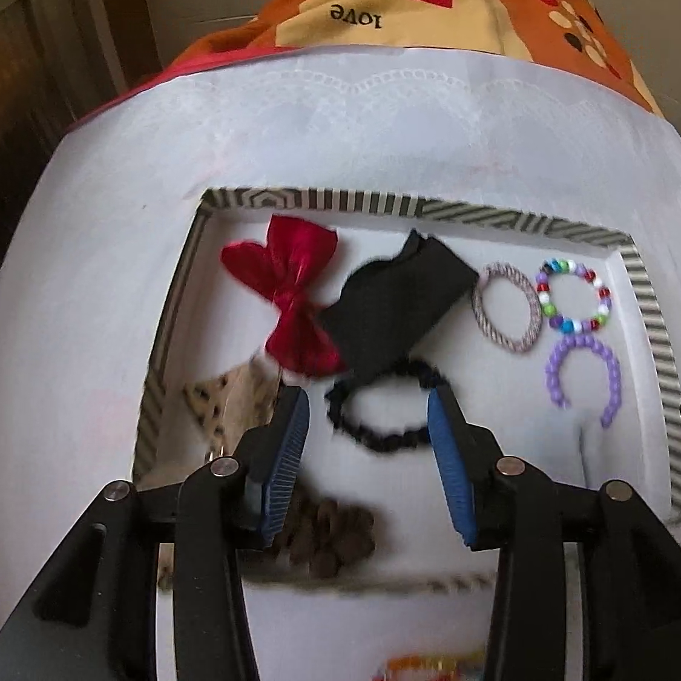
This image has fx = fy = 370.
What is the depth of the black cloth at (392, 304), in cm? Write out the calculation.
Actual span ≈ 4.9 cm
Edge pixels: (357, 269), (423, 335)
Apparent span = sqrt((423 - 357)^2 + (335 - 269)^2) = 93 px
Depth = focal length * actual span / apparent span = 370 * 4.9 / 93 = 19.5 cm
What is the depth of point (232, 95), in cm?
27.0
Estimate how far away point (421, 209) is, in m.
0.24
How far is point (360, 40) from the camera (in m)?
0.29
